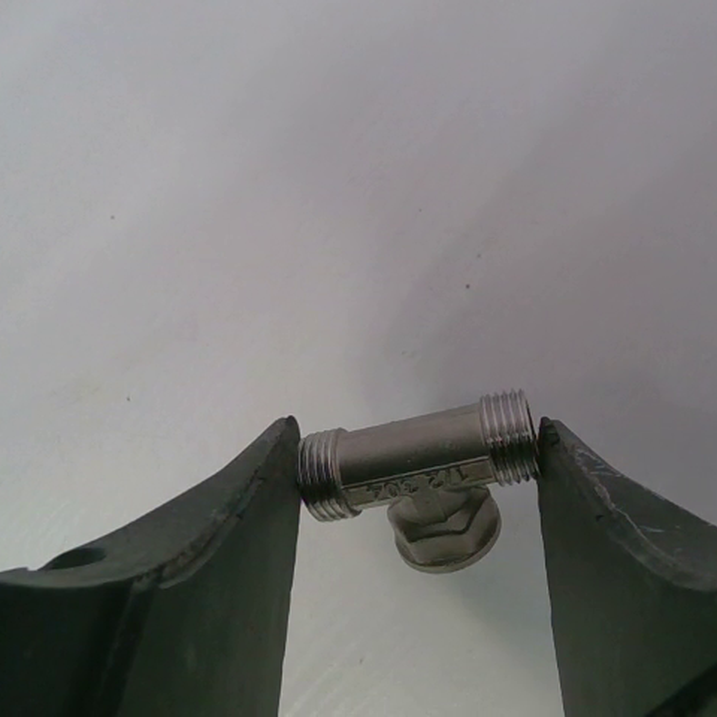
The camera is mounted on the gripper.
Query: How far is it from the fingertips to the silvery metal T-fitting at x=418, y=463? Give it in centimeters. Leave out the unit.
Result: 1.7
